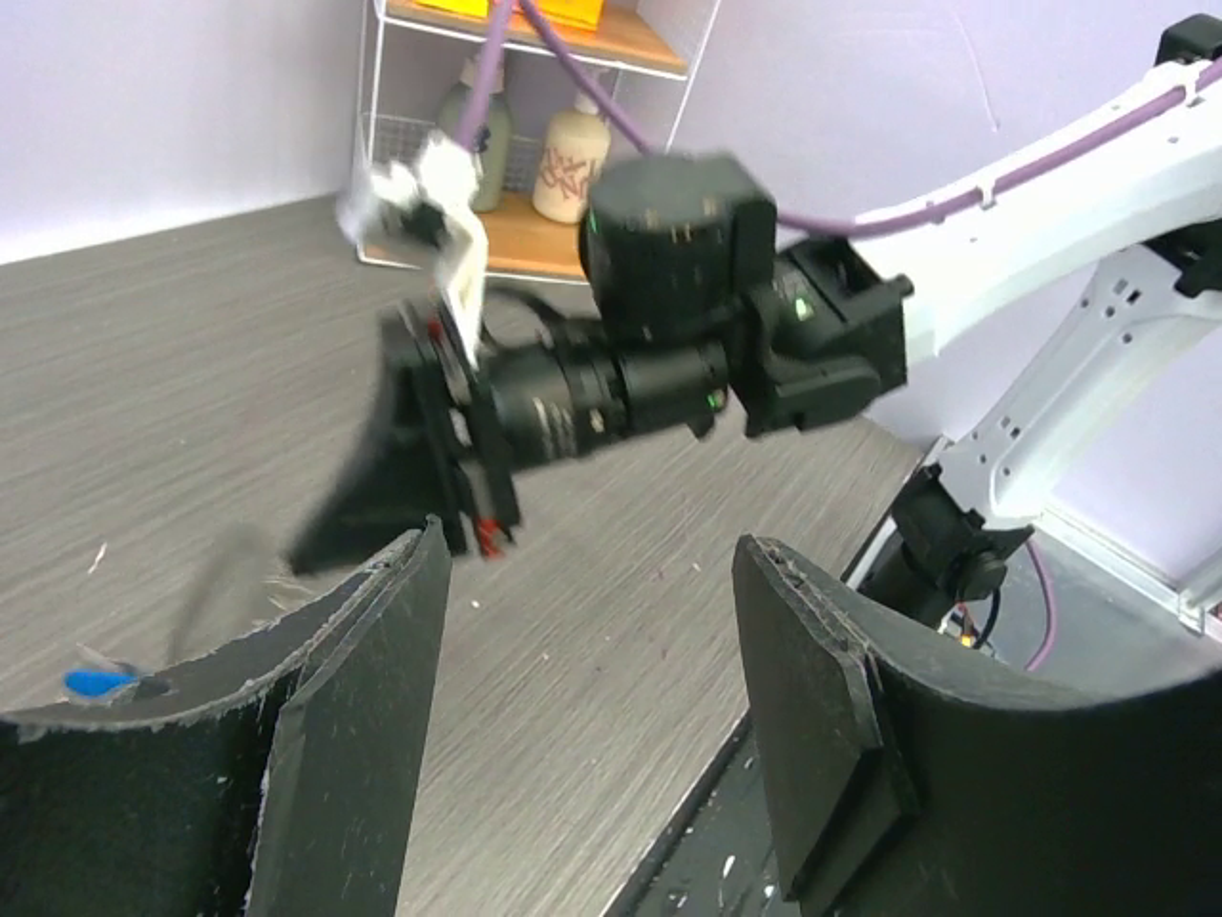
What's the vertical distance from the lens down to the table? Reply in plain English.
The camera is 441 mm above the table.
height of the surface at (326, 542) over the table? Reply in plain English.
Relative to the table, the height of the surface at (326, 542) is 172 mm.
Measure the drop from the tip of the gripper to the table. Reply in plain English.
The tool tip's height over the table is 328 mm.
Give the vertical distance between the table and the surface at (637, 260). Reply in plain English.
Measured up from the table, the surface at (637, 260) is at 316 mm.
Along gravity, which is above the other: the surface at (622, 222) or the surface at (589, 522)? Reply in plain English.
Of the surface at (622, 222) and the surface at (589, 522), the surface at (622, 222) is higher.
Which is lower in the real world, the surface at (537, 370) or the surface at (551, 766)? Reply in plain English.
Of the surface at (537, 370) and the surface at (551, 766), the surface at (551, 766) is lower.
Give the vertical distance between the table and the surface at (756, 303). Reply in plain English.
Relative to the table, the height of the surface at (756, 303) is 301 mm.
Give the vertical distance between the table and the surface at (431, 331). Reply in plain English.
Measured up from the table, the surface at (431, 331) is at 269 mm.
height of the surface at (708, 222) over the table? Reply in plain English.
Measured up from the table, the surface at (708, 222) is at 335 mm.
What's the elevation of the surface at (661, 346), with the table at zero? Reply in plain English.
The surface at (661, 346) is 275 mm above the table.
